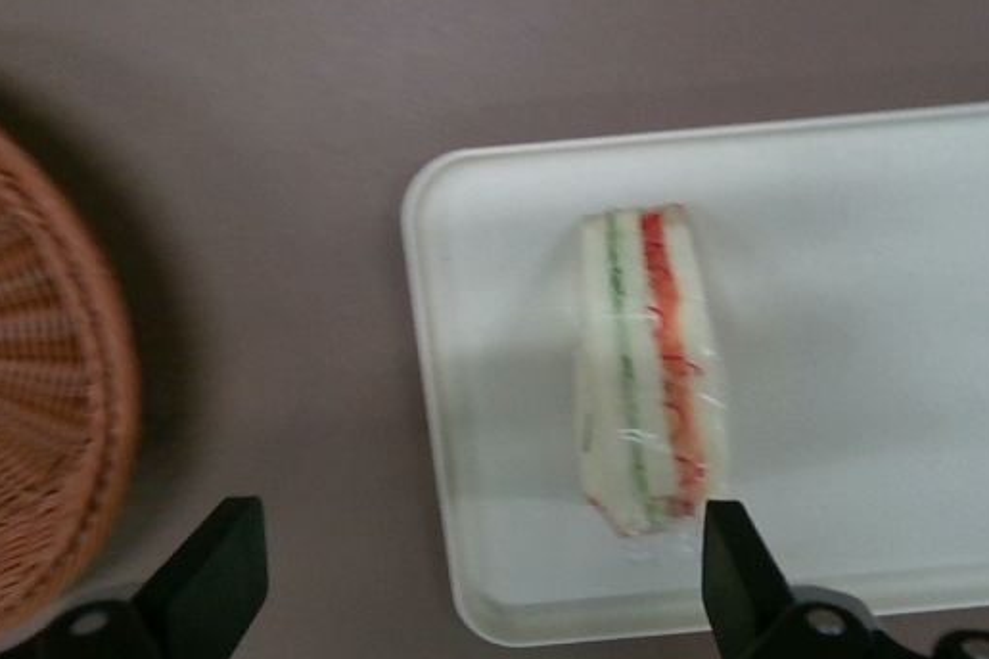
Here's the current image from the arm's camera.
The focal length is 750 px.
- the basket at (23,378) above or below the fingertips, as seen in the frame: Above
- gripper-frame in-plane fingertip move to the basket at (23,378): 24.1 cm left, 3.2 cm down
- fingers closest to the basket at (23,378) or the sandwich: The sandwich
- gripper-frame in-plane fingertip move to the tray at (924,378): 20.6 cm right, 3.8 cm down
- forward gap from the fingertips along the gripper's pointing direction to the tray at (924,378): 20.8 cm
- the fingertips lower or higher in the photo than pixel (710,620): Higher
